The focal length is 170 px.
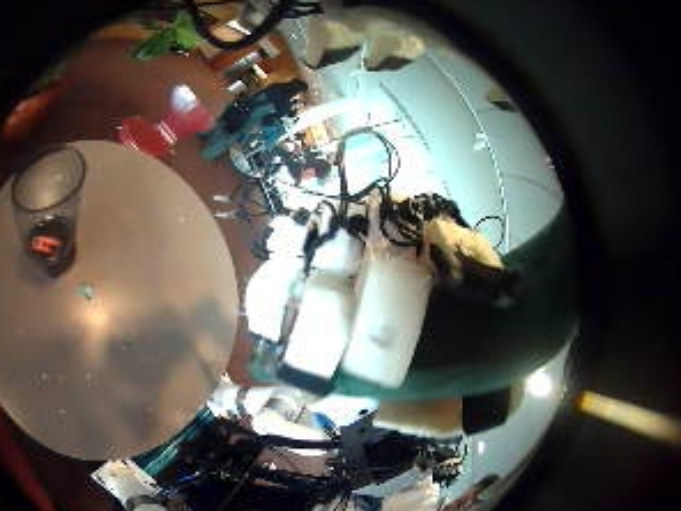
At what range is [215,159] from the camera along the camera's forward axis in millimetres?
1891

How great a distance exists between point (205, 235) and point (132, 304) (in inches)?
14.62

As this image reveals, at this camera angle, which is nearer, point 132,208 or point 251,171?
point 132,208

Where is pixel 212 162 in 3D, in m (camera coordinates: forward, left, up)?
(1.823, 1.579, 1.407)

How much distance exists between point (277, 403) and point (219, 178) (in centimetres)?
257.1

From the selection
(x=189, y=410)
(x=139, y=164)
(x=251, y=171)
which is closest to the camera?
(x=189, y=410)

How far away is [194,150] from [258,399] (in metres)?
2.625

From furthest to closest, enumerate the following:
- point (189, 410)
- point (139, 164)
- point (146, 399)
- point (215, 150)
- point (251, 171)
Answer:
point (251, 171), point (215, 150), point (139, 164), point (189, 410), point (146, 399)

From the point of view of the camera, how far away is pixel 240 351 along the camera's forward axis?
1260mm

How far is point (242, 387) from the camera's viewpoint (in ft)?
1.205

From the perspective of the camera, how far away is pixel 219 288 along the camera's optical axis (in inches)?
19.20

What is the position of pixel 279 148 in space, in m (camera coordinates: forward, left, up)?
(2.557, 0.839, 1.812)

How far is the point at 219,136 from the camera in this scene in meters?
1.685

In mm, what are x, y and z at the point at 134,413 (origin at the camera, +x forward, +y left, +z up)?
(68, 382, -315)

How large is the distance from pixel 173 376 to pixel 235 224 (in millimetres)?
1984

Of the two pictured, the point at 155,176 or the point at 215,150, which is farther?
the point at 215,150

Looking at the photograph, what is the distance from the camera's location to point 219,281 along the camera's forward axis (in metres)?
0.499

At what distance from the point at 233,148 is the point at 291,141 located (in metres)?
0.987

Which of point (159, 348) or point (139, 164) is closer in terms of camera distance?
point (159, 348)

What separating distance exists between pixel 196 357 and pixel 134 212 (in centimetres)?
46.3

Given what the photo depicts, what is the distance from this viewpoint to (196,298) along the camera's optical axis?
378 millimetres

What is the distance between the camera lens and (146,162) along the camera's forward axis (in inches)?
11.67

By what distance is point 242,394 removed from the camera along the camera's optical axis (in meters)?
0.340
